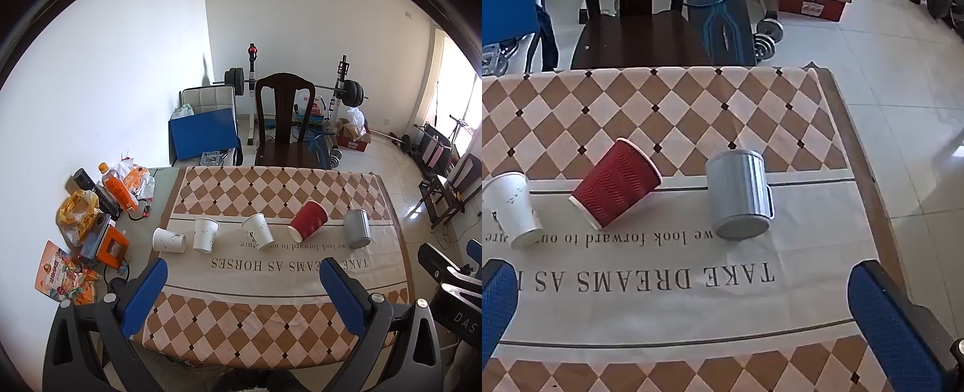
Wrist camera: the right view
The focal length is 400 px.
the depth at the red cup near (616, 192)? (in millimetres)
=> Roughly 510 mm
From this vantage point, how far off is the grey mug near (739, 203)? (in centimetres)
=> Roughly 51.4 cm
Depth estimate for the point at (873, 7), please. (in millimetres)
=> Roughly 2336 mm
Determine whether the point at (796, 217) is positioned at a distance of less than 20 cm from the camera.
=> No
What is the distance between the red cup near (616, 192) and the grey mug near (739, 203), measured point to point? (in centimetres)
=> Roughly 16.2 cm
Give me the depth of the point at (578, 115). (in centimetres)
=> Roughly 63.7 cm
